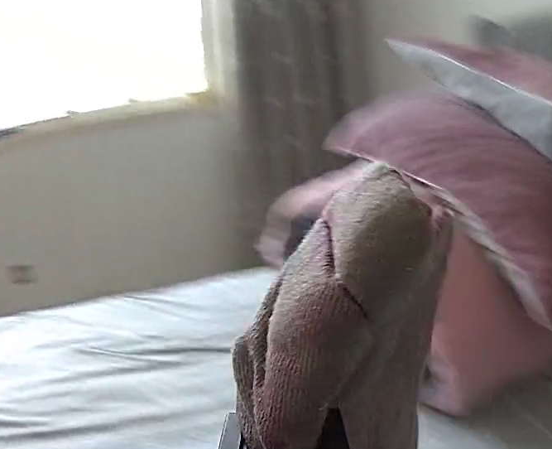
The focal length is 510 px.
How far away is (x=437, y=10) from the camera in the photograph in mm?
1566

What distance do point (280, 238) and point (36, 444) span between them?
0.641 metres

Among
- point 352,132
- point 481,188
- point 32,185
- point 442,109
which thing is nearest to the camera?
point 481,188

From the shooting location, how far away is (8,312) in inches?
79.17

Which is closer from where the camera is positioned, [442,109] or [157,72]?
[442,109]

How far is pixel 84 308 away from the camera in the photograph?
1.043 meters

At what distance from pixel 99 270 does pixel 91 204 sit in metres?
0.291

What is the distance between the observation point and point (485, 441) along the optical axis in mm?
510

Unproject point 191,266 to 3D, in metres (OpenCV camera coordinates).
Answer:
(-0.374, 0.182, 2.229)

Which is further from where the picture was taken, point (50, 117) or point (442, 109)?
point (50, 117)

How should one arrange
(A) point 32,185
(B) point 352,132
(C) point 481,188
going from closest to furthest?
(C) point 481,188, (B) point 352,132, (A) point 32,185

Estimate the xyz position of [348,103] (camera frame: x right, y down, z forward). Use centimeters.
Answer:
(30.8, -53.0, 215.1)

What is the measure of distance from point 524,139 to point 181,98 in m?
1.726

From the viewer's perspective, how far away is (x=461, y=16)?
145.7 centimetres

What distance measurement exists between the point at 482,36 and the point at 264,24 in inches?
40.43

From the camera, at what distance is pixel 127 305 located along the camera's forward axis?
1047 mm

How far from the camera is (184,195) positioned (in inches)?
85.27

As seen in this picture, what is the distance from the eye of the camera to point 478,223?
1.953 ft

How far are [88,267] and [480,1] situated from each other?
5.967 ft

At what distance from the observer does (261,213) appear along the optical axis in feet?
7.007

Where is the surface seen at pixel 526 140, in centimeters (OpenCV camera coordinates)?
(33.4, -12.1, 61.9)

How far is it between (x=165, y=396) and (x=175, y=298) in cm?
39.0

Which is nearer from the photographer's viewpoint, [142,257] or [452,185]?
[452,185]
